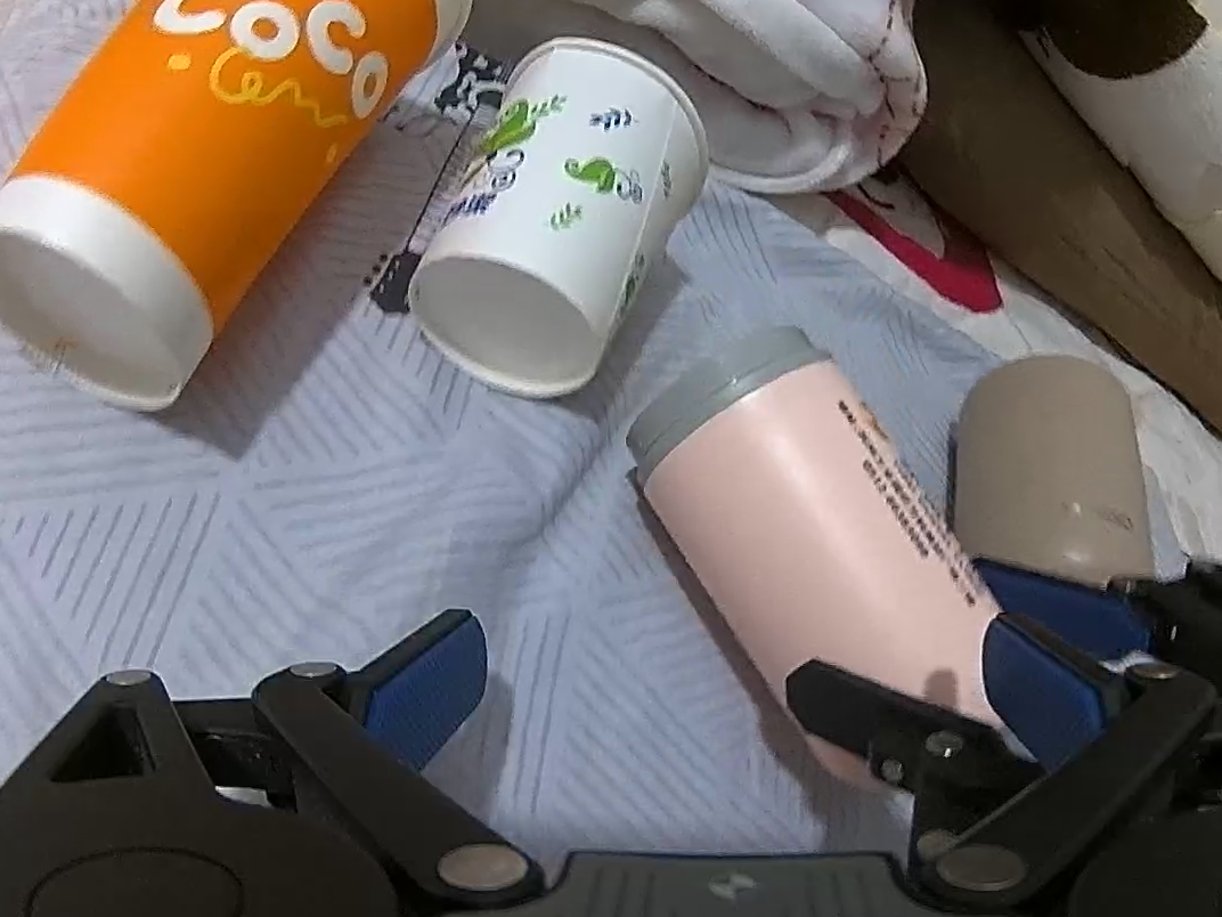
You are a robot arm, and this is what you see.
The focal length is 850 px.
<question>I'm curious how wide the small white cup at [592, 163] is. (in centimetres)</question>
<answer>5.4 centimetres wide.</answer>
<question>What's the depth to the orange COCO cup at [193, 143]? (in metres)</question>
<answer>Around 0.134 metres.</answer>
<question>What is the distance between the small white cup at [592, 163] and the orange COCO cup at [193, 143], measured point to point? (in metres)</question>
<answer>Close to 0.098 metres.</answer>
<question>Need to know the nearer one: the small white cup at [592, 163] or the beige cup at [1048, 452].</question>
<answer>I'd say the small white cup.</answer>
